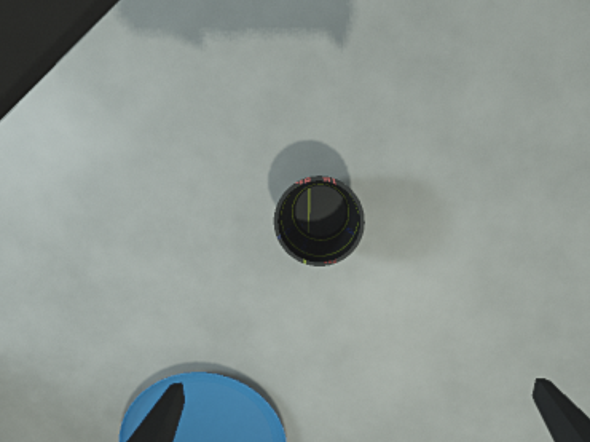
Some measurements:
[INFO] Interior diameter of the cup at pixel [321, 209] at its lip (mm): 62 mm
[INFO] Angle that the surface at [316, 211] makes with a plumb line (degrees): 90°
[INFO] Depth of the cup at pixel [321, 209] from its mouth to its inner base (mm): 58 mm
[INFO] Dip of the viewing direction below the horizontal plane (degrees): 80°
